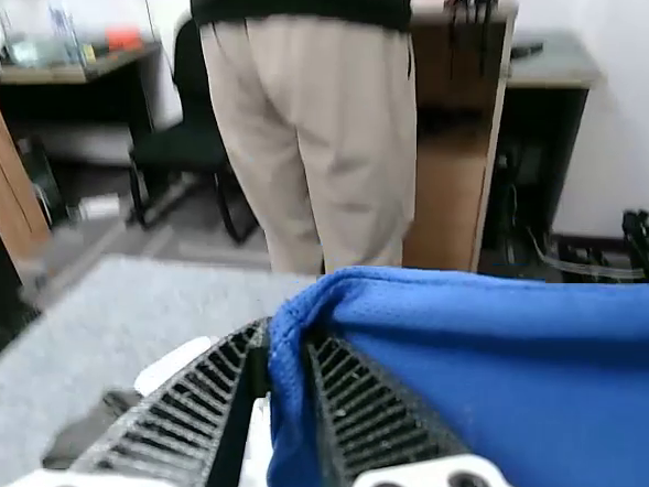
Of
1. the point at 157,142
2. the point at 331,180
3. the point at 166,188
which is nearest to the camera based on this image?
the point at 331,180

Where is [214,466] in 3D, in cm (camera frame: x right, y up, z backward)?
(-1.8, -3.7, -8.3)

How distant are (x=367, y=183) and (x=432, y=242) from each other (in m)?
0.566

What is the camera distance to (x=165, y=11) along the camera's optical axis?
6.347ft

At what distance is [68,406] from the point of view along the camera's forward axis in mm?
535

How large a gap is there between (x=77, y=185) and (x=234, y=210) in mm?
918

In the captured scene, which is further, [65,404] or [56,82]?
[56,82]

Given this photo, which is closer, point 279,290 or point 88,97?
point 279,290

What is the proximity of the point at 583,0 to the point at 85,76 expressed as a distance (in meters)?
1.679

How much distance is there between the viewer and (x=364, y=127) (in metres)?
0.747

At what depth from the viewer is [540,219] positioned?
5.619 feet

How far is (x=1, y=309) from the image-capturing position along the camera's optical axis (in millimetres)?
1467

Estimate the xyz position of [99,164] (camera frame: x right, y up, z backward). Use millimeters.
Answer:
(-1103, 387, -2427)

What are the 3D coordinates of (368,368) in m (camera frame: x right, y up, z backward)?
(0.009, -0.026, -0.104)

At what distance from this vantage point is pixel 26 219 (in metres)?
1.949

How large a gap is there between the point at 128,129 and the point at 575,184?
185.8cm

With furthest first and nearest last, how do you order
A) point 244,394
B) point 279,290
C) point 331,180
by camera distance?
point 331,180
point 279,290
point 244,394

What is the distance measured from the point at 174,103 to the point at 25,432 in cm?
190.2

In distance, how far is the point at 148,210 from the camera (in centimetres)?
217.9

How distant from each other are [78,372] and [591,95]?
1455 mm

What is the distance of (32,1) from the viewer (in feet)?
6.269

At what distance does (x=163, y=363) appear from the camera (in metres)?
0.571

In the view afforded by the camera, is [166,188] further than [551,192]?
Yes
